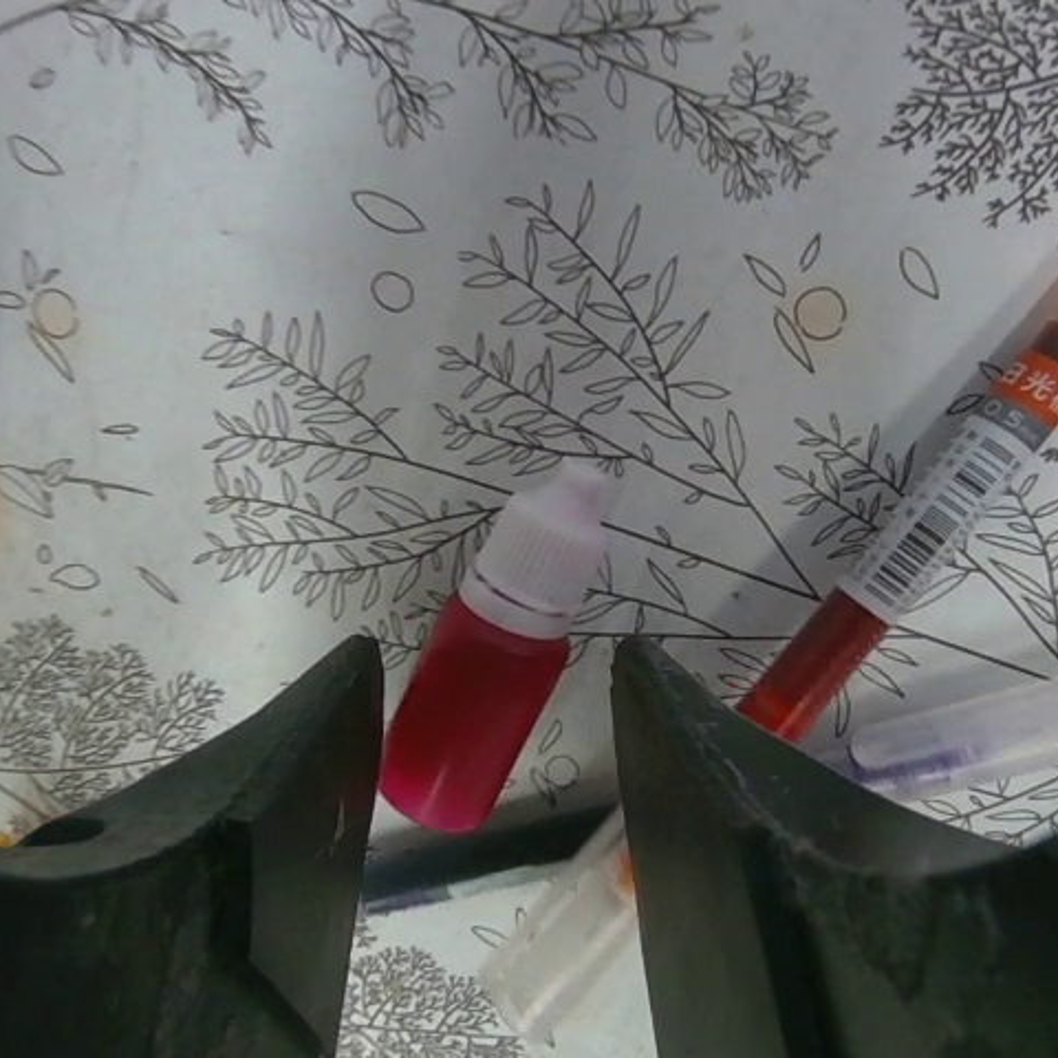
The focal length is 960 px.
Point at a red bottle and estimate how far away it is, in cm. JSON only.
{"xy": [494, 655], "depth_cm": 13.7}
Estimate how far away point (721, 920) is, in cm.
7.0
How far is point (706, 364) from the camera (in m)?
0.140
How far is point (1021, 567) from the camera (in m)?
0.141
